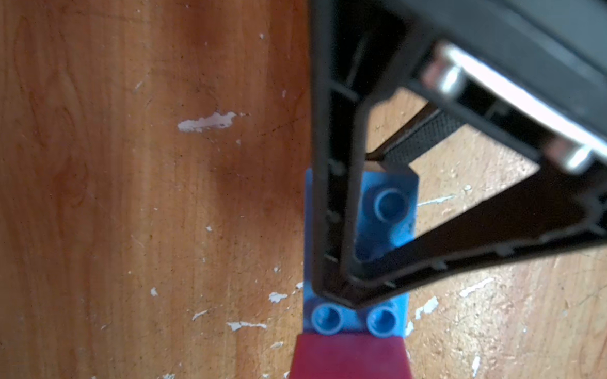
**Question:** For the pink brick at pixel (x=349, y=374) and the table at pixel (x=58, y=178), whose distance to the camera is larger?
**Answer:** The table

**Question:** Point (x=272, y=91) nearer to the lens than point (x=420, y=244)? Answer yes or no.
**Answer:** No

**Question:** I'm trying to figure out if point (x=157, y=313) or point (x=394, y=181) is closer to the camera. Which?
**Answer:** Point (x=394, y=181)

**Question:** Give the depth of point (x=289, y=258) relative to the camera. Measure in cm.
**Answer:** 18.4 centimetres

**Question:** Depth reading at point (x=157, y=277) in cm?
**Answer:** 19.5 centimetres

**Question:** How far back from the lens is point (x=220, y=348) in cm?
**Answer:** 19.8 centimetres

